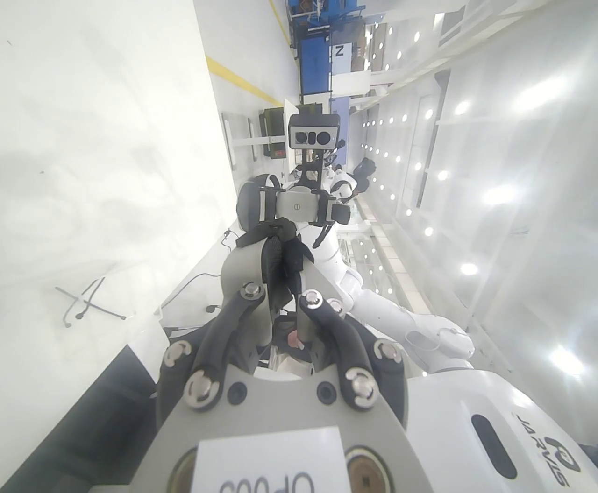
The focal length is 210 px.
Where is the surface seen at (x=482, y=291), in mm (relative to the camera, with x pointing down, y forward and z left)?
(932, 4203, -3938)

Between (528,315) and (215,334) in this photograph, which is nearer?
(215,334)

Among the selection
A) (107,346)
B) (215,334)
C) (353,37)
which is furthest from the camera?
(353,37)

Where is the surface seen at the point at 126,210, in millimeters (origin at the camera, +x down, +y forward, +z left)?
(-50, 299, 230)

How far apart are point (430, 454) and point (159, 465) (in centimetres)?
44.9

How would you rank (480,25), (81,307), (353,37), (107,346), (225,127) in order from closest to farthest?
(81,307)
(107,346)
(225,127)
(480,25)
(353,37)

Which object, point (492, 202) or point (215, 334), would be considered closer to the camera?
point (215, 334)

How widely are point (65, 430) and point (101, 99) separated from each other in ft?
2.361

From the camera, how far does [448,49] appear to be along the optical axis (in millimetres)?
4377

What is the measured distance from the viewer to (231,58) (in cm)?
209.1

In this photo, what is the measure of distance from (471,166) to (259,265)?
19.645ft

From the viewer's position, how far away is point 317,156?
0.316m

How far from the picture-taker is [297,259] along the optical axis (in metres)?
0.118

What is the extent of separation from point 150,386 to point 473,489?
807mm

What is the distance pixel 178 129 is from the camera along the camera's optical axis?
40.1 centimetres

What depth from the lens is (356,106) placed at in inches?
230.16

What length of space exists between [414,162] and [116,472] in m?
6.924

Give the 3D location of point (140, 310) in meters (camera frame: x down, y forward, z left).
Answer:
(0.100, 0.319, 0.225)

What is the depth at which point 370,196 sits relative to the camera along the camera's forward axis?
261.45 inches

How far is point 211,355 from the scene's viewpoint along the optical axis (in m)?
0.067

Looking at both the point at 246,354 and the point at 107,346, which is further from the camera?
the point at 107,346

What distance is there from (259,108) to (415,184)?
469.3 cm

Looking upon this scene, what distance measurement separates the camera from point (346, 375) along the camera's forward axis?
0.061 m
